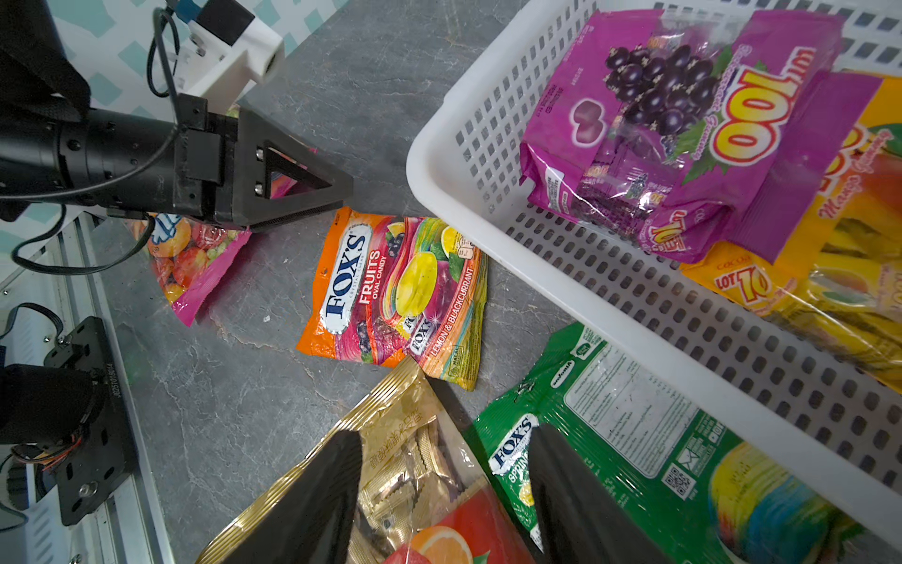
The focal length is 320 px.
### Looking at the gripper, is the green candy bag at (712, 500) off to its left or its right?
right

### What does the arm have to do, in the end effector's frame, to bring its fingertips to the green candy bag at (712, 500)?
right by 0.142 m, down by 0.087 m, forward by 0.038 m

